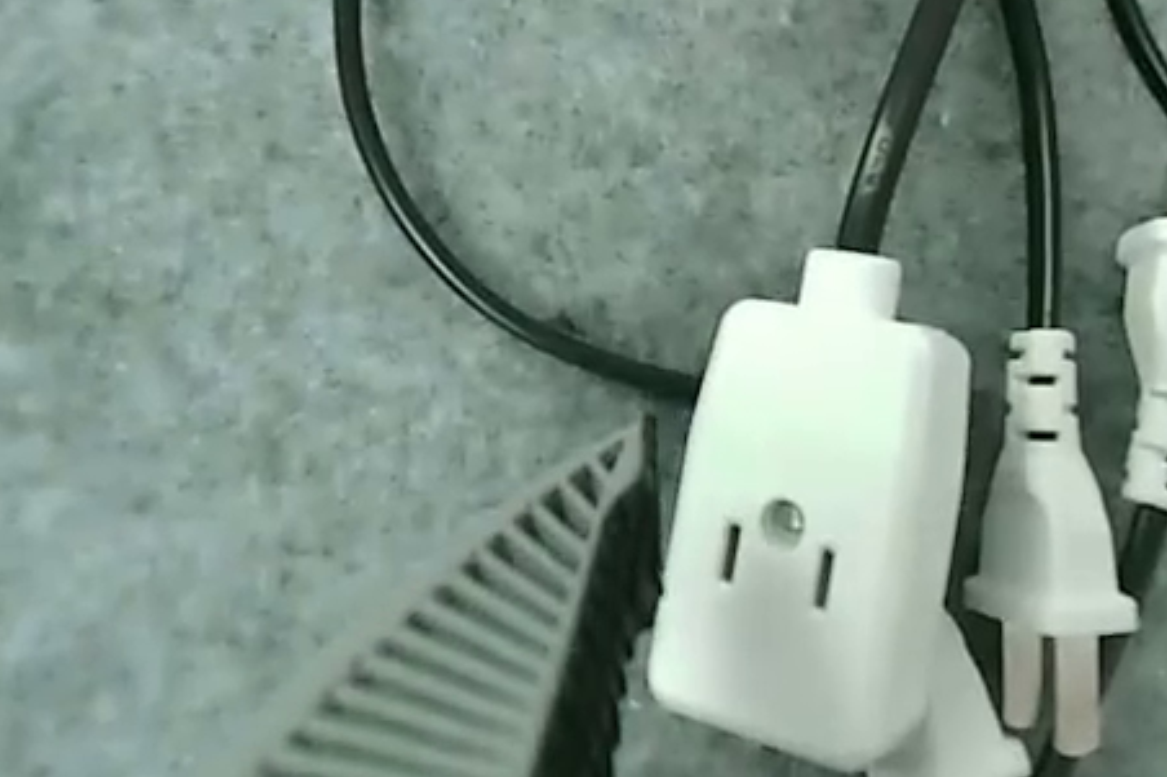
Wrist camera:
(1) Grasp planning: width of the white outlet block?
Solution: Best guess: 3.0 centimeters.
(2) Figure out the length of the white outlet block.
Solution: Roughly 5.1 centimeters at its longest.
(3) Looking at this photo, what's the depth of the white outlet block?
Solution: The depth is 12.0 centimeters.
